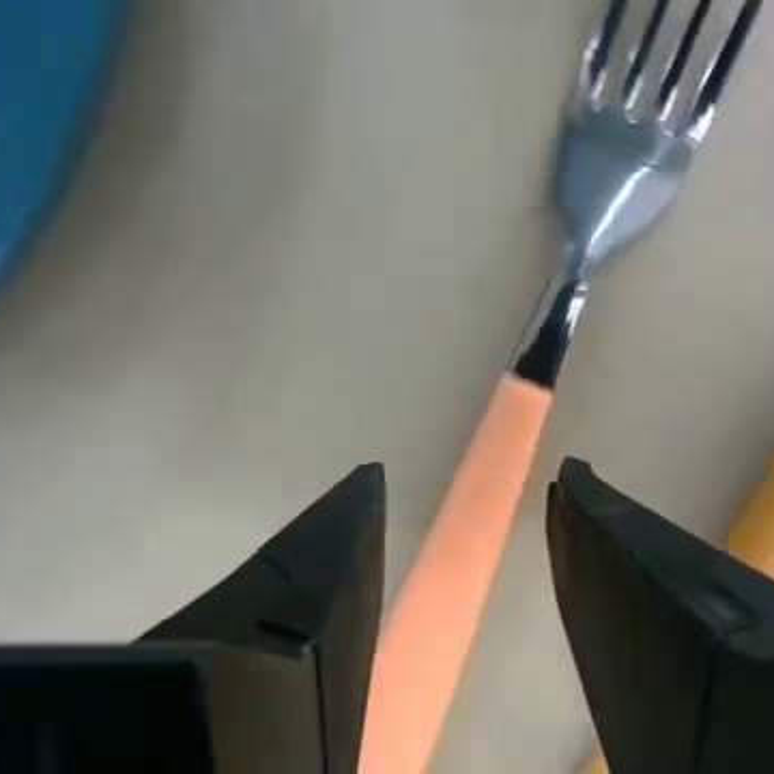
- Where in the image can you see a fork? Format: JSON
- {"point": [560, 323]}
